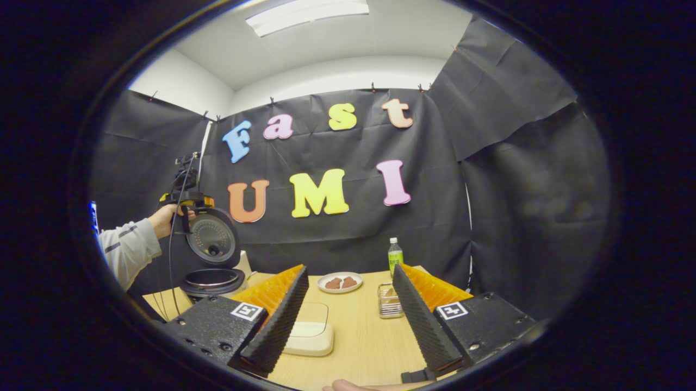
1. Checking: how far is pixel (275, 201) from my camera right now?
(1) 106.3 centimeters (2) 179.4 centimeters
(1)
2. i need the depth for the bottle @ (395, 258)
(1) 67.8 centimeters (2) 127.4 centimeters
(1)
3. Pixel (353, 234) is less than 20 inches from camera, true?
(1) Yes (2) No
(2)
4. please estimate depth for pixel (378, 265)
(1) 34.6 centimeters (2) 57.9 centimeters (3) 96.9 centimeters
(3)
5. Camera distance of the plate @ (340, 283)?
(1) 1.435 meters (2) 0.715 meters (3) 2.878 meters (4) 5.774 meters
(2)
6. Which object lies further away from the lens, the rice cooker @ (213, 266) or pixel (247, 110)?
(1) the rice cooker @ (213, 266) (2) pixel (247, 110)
(2)
